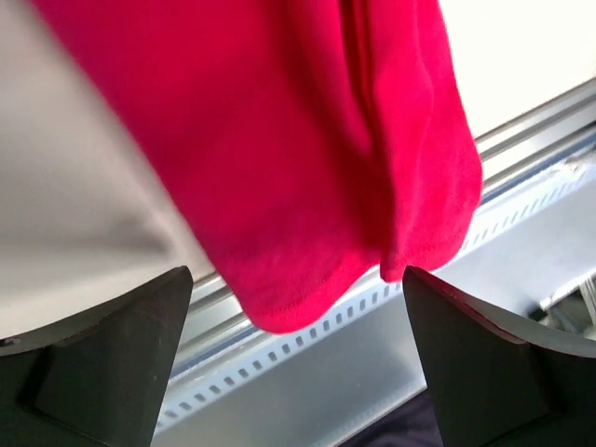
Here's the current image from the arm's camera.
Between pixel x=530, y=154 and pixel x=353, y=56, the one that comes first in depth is pixel x=353, y=56.
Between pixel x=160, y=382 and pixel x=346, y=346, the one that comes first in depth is pixel x=160, y=382.
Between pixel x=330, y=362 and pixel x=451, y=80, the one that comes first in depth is pixel x=451, y=80.
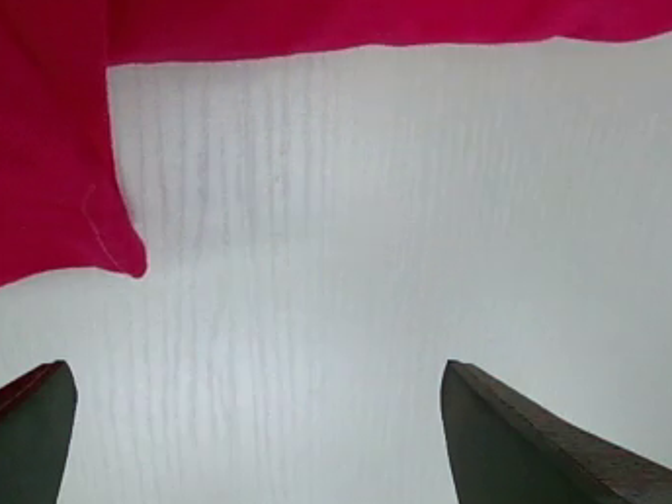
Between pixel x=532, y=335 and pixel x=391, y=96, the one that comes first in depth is pixel x=391, y=96.
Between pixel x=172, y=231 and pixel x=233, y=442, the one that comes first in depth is pixel x=172, y=231.
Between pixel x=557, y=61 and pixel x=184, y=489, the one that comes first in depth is pixel x=557, y=61.
